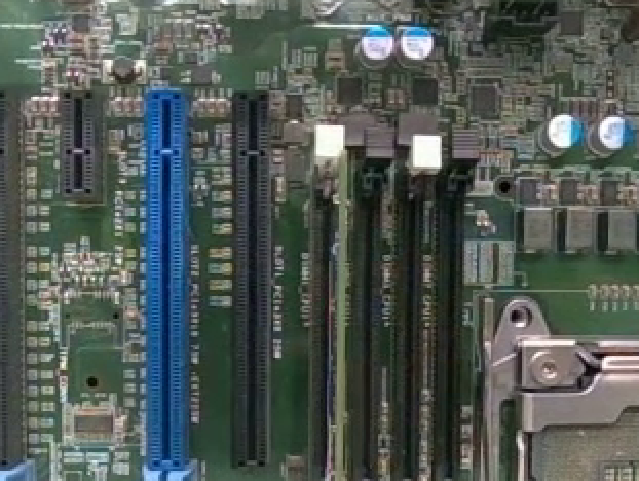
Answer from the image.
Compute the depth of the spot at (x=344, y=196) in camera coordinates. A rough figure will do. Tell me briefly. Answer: The distance between the lens and the spot at (x=344, y=196) is 19 centimetres.
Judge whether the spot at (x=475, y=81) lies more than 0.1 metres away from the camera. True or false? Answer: True
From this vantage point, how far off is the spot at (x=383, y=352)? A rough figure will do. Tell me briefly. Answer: The range from the camera to the spot at (x=383, y=352) is 20 centimetres.
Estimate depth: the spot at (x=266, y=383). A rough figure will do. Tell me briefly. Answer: Measured from the camera, the spot at (x=266, y=383) is 20 centimetres away.
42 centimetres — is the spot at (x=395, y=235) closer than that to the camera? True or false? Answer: True
